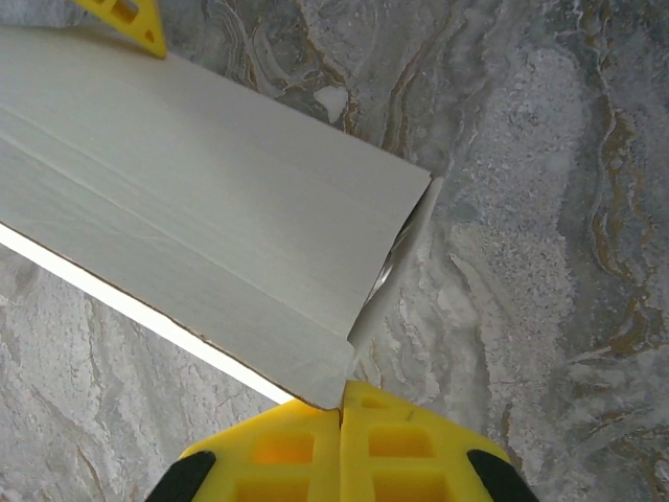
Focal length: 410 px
The camera's distance to the point at [650, 219] comes out to 21 cm.
The point at [612, 19] appears at a camera distance of 22 cm.
The point at [551, 139] lies at roughly 22 cm from the camera.
The actual distance between the point at [189, 408] and the point at [612, 19] is close to 31 cm.
The z-distance from the camera to the point at [498, 173] is 22 cm.
